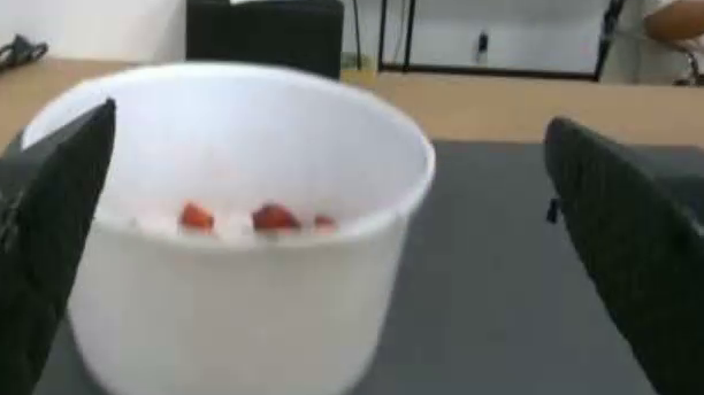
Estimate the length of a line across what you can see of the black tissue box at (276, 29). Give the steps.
Actual span ≈ 20.0 cm
Opposite edges: (186, 18), (341, 38)
Span in pixels = sqrt((341 - 186)^2 + (38 - 18)^2) = 156 px
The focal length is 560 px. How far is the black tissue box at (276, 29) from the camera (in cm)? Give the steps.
Depth = focal length * actual span / span in pixels = 560 * 20.0 / 156 = 71.8 cm
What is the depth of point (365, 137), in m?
0.39
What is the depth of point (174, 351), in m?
0.27
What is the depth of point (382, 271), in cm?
29.0
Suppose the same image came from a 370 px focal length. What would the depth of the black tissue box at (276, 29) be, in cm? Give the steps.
Depth = focal length * actual span / span in pixels = 370 * 20.0 / 156 = 47.4 cm
